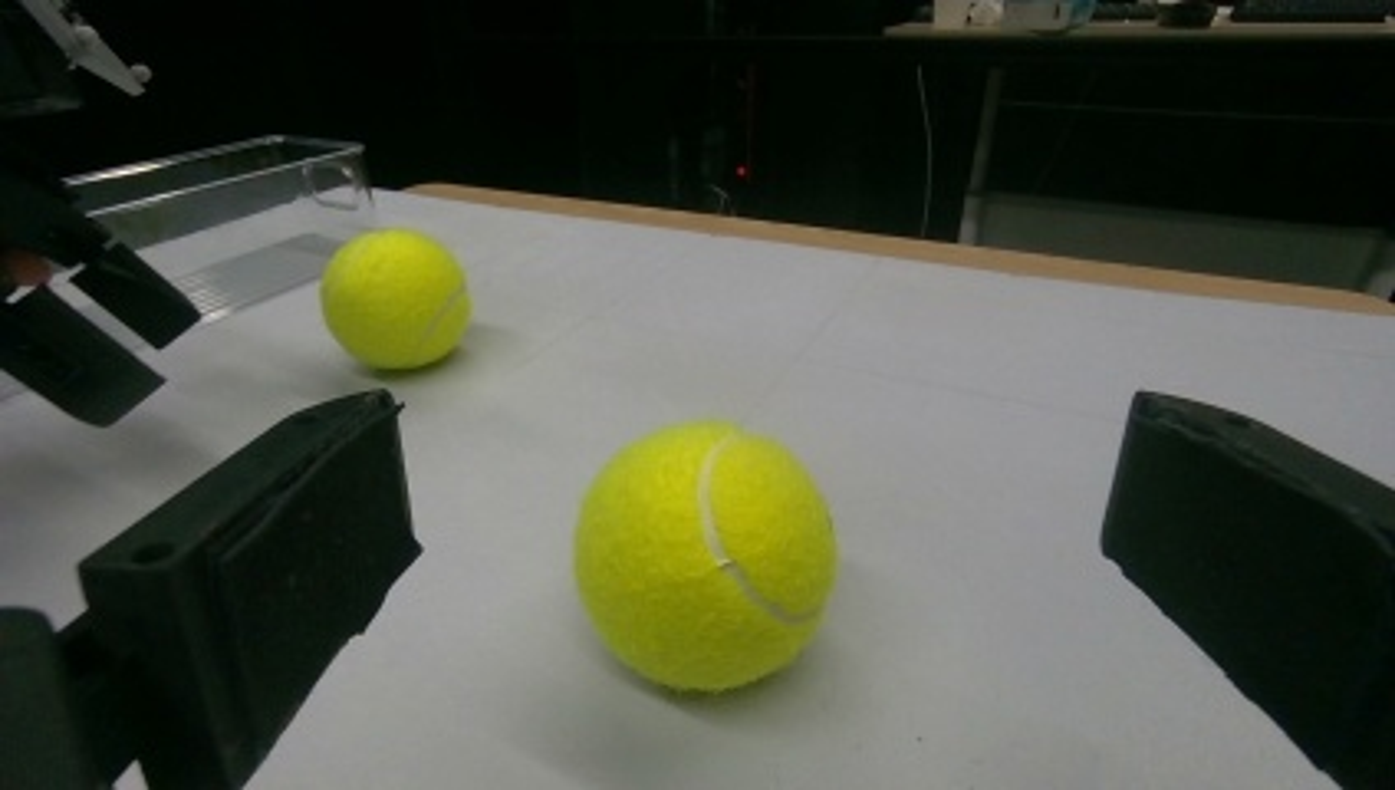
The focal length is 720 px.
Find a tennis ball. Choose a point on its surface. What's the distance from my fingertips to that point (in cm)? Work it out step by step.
Where the fingertips would meet: at (752, 436), depth ≈ 11.2 cm
Tennis ball: at (705, 525), depth ≈ 15.5 cm
Forward = object depth - fingertip depth = 15.5 - 11.2 = 4.3 cm
Right of the fingertips ≈ -0.7 cm
Down from the fingertips ≈ 2.2 cm
Straight-line distance = √(forward² + right² + down²) = √(4.3² + (-0.7)² + 2.2²) = 4.9 cm
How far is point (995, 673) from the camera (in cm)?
18.8
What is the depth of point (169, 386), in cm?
33.9
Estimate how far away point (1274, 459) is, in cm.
7.0
